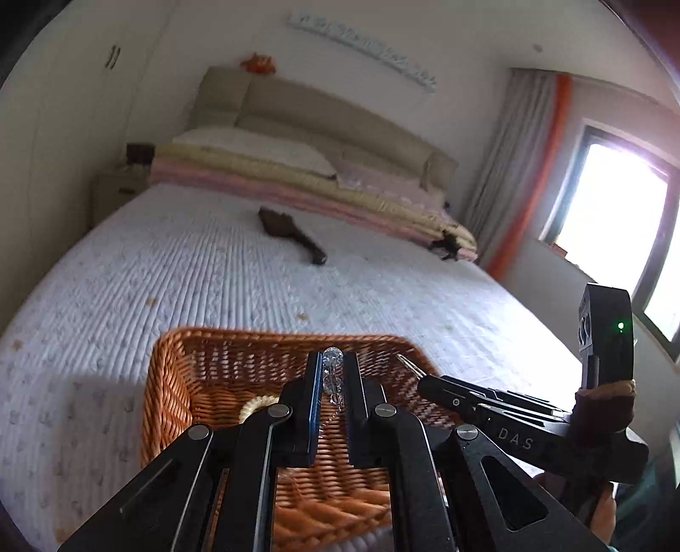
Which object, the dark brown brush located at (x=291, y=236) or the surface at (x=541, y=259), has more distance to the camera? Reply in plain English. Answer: Of the dark brown brush located at (x=291, y=236) and the surface at (x=541, y=259), the one sitting further away is the surface at (x=541, y=259).
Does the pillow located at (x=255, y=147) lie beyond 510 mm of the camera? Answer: Yes
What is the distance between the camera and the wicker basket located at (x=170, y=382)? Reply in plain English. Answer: The camera sees the wicker basket located at (x=170, y=382) at a depth of 169 mm.
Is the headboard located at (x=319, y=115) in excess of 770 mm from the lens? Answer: Yes
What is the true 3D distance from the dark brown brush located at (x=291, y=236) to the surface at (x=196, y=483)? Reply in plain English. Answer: Straight-line distance, the dark brown brush located at (x=291, y=236) to the surface at (x=196, y=483): 666 mm.
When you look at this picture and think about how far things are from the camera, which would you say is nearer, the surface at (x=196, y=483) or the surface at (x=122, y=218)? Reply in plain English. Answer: Of the surface at (x=196, y=483) and the surface at (x=122, y=218), the shallower in depth is the surface at (x=196, y=483).
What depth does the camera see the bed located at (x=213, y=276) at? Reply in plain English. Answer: The camera depth at the bed located at (x=213, y=276) is 399 mm.
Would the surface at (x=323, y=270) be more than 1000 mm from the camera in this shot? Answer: No
